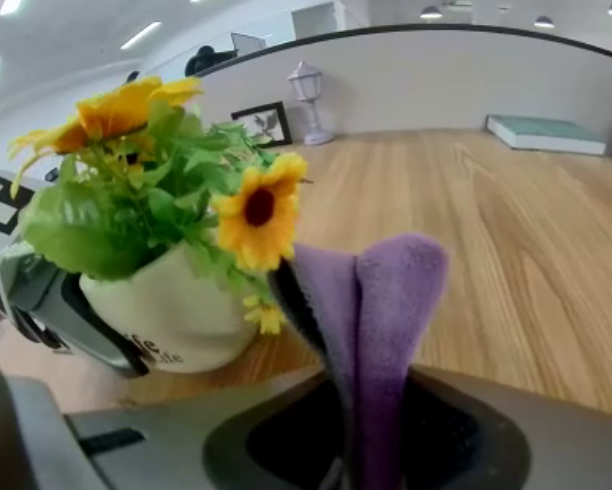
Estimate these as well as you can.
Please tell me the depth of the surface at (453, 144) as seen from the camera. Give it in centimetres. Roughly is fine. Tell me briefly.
Roughly 39 centimetres from the viewpoint.
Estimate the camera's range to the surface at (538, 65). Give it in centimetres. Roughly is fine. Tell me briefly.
Around 30 centimetres.
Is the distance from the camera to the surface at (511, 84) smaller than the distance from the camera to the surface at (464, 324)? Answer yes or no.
No.
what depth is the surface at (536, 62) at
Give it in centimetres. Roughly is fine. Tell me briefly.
Its depth is about 29 centimetres.
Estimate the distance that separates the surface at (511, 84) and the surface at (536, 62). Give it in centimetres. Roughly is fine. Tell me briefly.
Estimated: 9 centimetres.
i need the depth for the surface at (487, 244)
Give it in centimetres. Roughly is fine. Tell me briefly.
18 centimetres or so.
